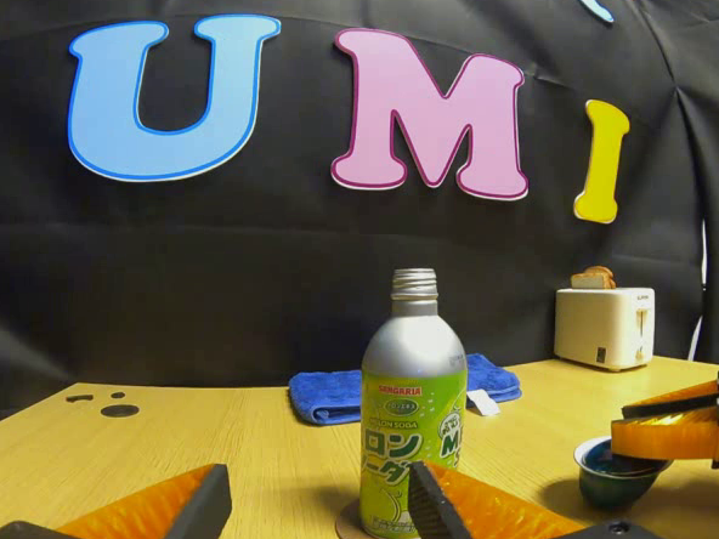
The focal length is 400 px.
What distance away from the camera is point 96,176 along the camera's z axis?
15.88 inches

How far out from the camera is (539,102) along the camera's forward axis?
63.7 cm

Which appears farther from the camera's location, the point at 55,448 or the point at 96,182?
the point at 96,182

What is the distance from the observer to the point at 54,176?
1.264ft

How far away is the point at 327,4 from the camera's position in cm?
47.2

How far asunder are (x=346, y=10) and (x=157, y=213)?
45.2 cm

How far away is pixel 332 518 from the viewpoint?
0.704 feet

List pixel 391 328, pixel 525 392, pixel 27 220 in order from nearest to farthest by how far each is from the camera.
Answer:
1. pixel 391 328
2. pixel 27 220
3. pixel 525 392

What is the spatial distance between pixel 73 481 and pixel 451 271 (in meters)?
0.575

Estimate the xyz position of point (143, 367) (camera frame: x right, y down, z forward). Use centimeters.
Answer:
(-29.6, 15.3, 46.1)

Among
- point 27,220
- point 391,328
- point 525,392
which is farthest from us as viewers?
point 525,392

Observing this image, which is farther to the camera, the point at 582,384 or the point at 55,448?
the point at 582,384

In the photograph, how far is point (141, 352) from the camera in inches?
18.00

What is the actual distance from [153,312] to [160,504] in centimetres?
42.4

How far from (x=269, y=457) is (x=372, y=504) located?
0.158 m

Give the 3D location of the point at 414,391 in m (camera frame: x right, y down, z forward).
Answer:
(0.028, 0.068, 0.182)

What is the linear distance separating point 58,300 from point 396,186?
0.501 metres

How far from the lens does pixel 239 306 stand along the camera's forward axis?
0.488 metres

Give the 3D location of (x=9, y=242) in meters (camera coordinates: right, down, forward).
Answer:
(-0.477, -0.052, 0.371)

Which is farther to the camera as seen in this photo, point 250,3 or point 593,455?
point 250,3

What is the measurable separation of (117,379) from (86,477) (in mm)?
261

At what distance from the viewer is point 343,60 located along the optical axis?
1.583 ft

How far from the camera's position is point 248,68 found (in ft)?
1.442
